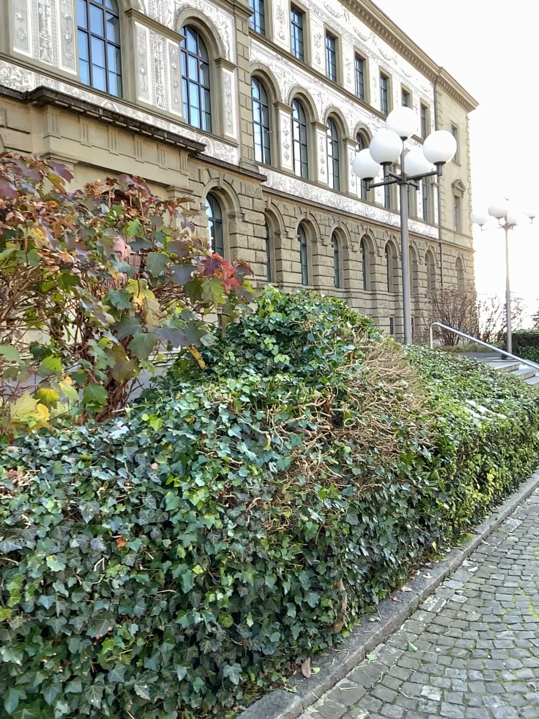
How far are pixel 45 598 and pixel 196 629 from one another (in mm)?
770

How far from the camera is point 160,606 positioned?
2252mm

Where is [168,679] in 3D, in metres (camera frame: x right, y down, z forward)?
(-0.38, 1.24, 2.26)

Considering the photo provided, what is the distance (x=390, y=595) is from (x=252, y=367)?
5.53ft

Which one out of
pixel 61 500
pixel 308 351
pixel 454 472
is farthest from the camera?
pixel 454 472

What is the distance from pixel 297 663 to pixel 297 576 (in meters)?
0.43

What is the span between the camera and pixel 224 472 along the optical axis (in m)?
2.62

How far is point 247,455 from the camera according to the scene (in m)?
2.75

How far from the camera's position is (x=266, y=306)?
13.4ft

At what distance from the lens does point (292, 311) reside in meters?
4.03

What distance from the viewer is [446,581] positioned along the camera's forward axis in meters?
3.97

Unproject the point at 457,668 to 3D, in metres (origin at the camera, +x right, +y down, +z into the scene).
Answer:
(0.95, 1.59, 2.99)

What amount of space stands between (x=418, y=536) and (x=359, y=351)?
1340mm

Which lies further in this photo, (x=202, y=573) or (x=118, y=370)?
(x=118, y=370)

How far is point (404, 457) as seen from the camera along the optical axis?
3.94 meters

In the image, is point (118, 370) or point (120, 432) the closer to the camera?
point (120, 432)

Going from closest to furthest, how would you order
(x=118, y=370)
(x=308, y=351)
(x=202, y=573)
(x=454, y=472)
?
(x=202, y=573), (x=118, y=370), (x=308, y=351), (x=454, y=472)

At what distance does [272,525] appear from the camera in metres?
2.80

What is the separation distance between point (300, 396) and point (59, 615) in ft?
5.35

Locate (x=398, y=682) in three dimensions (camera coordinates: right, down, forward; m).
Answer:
(0.63, 1.60, 2.88)

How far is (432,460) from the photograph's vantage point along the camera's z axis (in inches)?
179

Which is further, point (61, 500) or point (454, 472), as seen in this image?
point (454, 472)

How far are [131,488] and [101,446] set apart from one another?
21 centimetres
